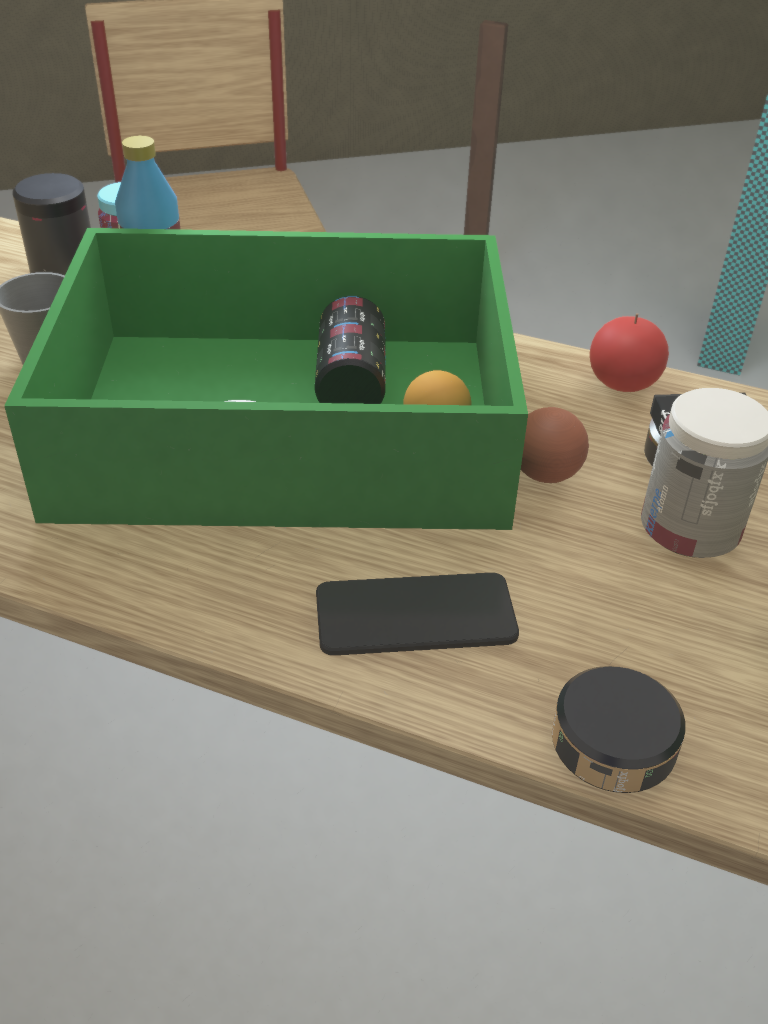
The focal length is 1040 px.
[request] Looking at this photo, what's the depth of the can near [351, 353], in centimetres? Format: JSON
[reply] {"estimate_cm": 95.1}
[request] How far off is the can near [351, 353] from the jar near [706, 472], in centimetres? Format: JSON
[reply] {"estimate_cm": 33.8}
[request] Please compute the straight-line distance between the phone near [415, 613] and the ball near [553, 445]. Give it in centimetres. Format: JSON
[reply] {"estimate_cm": 20.0}
